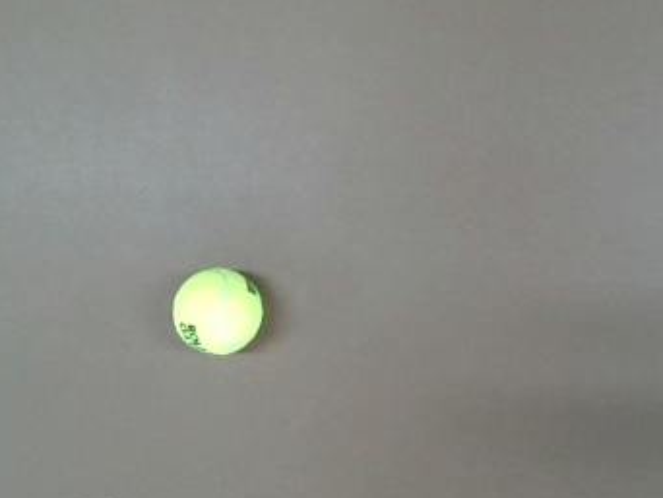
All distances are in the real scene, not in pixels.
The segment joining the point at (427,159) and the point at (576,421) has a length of 10 inches.
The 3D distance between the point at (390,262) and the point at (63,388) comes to 12 inches.
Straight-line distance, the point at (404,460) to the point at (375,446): 1 inch.
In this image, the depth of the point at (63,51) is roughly 25 inches.
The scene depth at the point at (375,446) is 25 inches.
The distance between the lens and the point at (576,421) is 24 inches.
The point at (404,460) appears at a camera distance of 24 inches.
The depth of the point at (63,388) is 25 inches.
